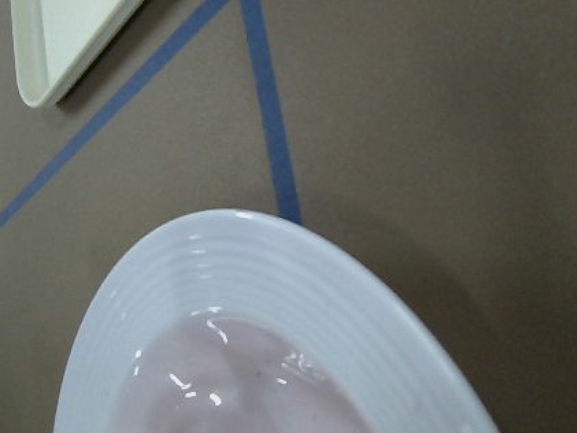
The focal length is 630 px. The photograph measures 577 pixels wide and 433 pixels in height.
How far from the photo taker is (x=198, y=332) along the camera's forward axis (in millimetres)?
197

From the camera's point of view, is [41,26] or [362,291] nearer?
[362,291]

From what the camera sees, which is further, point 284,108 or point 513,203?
point 284,108

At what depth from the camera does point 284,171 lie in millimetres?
217

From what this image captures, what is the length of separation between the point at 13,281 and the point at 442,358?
13.97 inches

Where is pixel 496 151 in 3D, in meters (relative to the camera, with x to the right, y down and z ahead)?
(0.052, -0.016, 0.159)

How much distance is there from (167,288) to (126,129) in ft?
0.415

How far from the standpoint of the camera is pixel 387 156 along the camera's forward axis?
18.5 centimetres

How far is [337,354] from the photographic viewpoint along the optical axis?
148 mm

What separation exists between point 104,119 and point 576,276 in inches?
9.72

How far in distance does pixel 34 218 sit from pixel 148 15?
0.526 feet

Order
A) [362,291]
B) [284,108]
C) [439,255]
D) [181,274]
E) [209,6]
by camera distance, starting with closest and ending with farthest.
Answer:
[362,291] → [439,255] → [181,274] → [284,108] → [209,6]

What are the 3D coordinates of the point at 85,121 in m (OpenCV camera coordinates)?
(-0.108, -0.051, 0.338)

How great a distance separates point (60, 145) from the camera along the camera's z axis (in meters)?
0.362

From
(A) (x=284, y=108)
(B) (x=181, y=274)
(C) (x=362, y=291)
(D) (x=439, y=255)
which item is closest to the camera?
(C) (x=362, y=291)

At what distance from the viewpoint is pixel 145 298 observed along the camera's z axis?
21.0 cm

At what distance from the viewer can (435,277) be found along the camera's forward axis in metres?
0.169

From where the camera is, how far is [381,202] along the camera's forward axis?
185mm

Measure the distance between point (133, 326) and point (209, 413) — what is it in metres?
0.039

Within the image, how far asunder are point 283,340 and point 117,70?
197mm

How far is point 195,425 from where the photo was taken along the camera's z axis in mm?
212

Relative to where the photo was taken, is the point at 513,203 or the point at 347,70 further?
the point at 347,70

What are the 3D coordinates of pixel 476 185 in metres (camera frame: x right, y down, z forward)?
(0.048, -0.008, 0.162)
